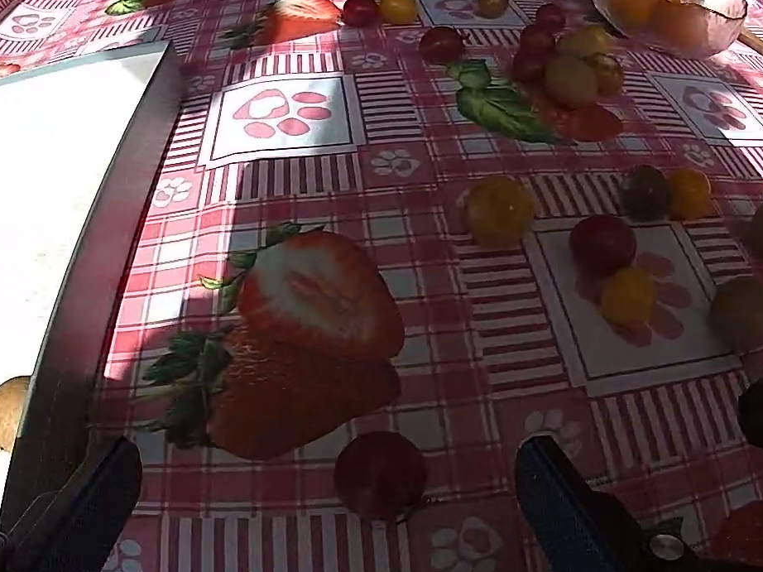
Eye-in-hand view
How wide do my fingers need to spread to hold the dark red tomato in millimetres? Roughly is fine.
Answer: Around 23 millimetres across.
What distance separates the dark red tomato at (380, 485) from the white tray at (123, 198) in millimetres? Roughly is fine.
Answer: approx 134 millimetres
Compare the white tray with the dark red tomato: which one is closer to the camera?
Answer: Should be the dark red tomato.
